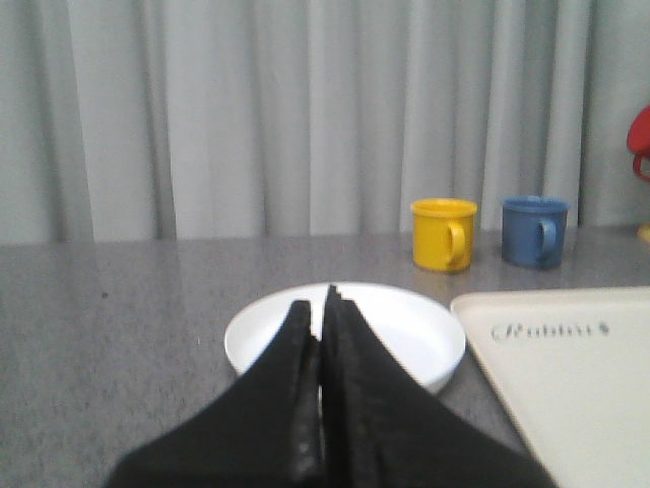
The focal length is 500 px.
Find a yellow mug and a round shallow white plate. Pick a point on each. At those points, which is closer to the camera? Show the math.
Yellow mug: at (444, 234), depth ≈ 55.5 cm
Round shallow white plate: at (399, 330), depth ≈ 42.7 cm
Compare the depths: 42.7 < 55.5
Closer to the camera: round shallow white plate
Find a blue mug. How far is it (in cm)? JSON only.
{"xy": [534, 231], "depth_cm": 56.1}
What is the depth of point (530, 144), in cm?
71.7
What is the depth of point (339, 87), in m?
0.690
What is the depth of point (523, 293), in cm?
50.3
